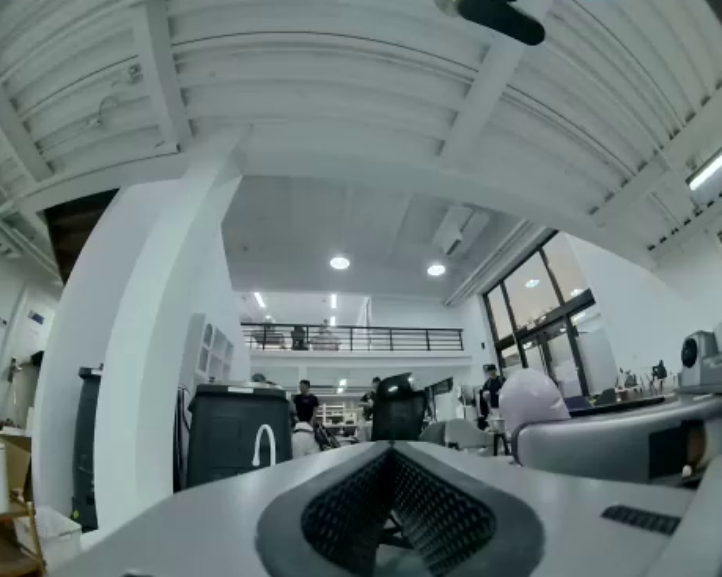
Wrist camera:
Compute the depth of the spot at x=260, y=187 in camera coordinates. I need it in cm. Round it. 500 centimetres
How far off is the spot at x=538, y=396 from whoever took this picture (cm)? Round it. 9 centimetres
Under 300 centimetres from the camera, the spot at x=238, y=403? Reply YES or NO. YES
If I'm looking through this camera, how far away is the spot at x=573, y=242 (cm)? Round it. 356 centimetres
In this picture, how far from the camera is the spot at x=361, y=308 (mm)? 7328 millimetres
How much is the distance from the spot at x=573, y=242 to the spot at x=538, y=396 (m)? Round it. 5.35 metres
